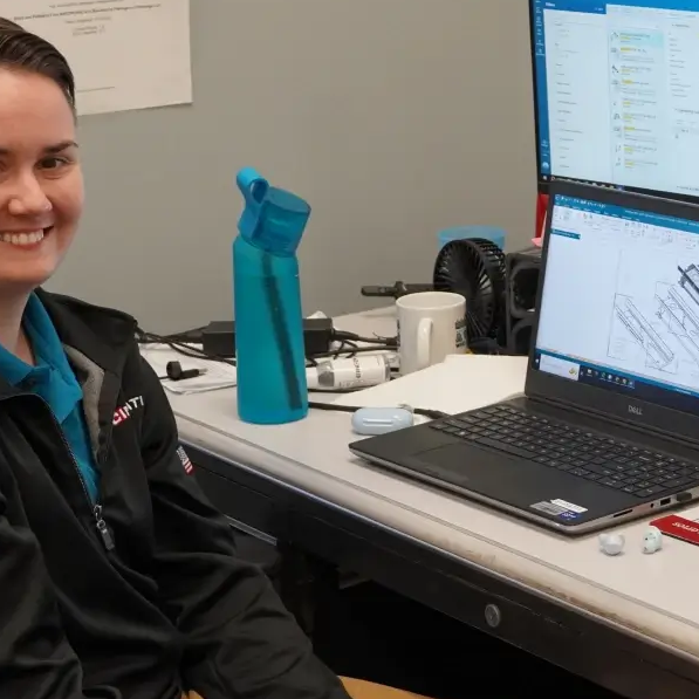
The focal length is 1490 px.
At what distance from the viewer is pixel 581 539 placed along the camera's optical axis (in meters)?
1.42

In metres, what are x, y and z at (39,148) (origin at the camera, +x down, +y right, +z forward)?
(-0.19, -0.29, 1.36)

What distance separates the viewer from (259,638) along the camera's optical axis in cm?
152

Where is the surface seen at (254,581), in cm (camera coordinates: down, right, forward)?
(25, -10, 157)

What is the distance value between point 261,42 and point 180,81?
0.16m

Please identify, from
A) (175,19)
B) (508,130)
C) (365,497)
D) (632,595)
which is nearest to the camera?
(632,595)

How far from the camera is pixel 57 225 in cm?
141

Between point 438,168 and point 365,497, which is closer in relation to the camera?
point 365,497

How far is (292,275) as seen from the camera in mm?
1767

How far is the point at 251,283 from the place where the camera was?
1750 mm

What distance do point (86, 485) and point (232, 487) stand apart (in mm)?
358

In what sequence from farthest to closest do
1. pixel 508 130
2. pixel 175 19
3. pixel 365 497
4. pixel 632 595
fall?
pixel 508 130, pixel 175 19, pixel 365 497, pixel 632 595

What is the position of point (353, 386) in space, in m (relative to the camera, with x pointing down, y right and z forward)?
(0.05, 0.00, 1.93)

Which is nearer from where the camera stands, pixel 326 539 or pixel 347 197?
pixel 326 539

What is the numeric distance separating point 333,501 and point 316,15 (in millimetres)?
990

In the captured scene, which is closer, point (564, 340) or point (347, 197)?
point (564, 340)

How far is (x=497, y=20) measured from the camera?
2515 mm

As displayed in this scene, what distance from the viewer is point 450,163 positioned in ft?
8.27

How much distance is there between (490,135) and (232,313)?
573mm

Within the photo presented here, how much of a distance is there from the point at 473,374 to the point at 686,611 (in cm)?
65

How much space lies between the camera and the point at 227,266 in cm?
229

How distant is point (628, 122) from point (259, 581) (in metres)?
0.76

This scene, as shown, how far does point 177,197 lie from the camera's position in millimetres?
2215
